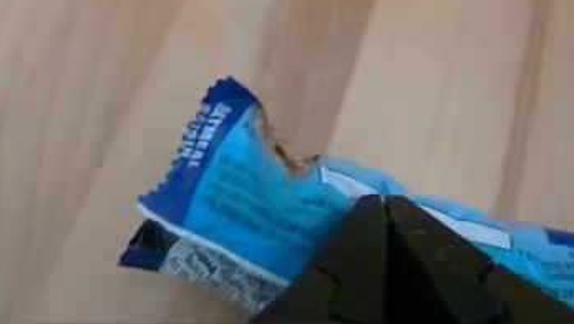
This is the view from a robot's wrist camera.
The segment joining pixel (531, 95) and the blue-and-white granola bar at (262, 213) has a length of 7.4cm.
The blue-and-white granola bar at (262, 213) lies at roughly 10.2cm from the camera.
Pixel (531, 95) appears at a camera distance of 12.7cm.
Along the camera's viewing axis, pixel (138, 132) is 11.9cm out.
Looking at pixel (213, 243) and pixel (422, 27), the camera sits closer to pixel (213, 243).
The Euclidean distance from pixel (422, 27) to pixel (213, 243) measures 7.5cm.
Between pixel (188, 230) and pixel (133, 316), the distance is 2.2cm.
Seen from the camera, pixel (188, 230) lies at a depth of 10.0cm.
